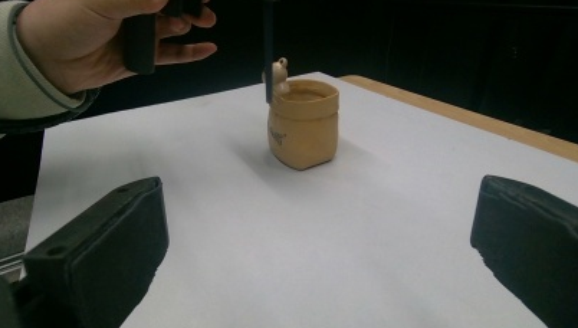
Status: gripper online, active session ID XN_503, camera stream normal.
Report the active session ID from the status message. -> The active session ID is XN_503.
Please tell me the depth of the spot at pixel [526, 258] as seen from the camera. Use meters. Format: JSON -> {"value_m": 0.070}
Where along the depth axis is the tan sack-shaped cup at pixel [302, 125], counting from the camera? Use meters. Format: JSON -> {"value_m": 0.309}
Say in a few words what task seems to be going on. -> putting something into or taking it from a cup
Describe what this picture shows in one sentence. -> A tan sack-shaped cup with a small figure on its rim stands on a white surface, with a hand holding a dark object at the upper left and two dark gripper jaws in the foreground.
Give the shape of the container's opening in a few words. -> roughly round
